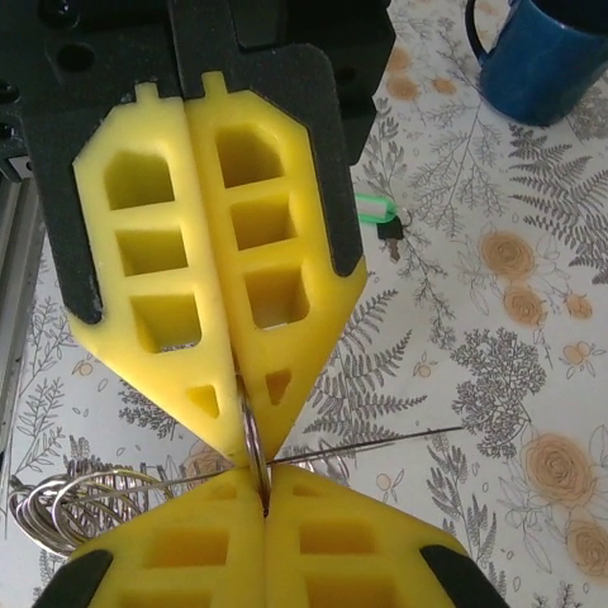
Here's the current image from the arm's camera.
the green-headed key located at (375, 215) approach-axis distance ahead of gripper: 27.3 cm
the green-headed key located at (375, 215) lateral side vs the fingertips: right
